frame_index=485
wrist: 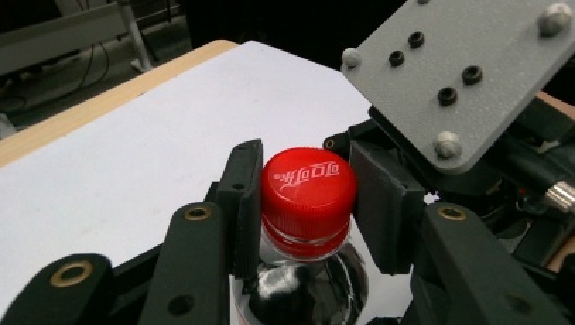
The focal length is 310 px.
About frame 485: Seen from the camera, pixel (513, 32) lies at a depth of 7.1 cm.
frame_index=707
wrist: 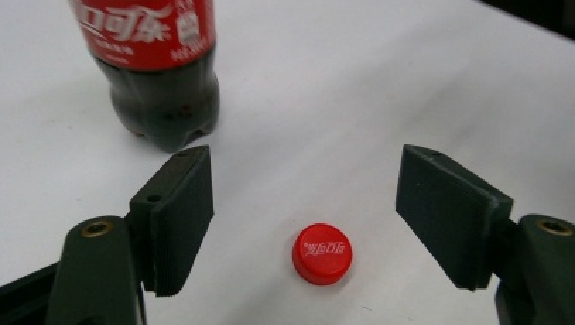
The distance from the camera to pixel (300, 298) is 15.4 cm.
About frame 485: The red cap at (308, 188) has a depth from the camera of 9.3 cm.
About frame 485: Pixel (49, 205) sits 34.9 cm from the camera.
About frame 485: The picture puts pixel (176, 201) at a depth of 35.5 cm.
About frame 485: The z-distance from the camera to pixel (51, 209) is 34.5 cm.
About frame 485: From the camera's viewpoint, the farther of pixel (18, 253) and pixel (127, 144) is pixel (127, 144).
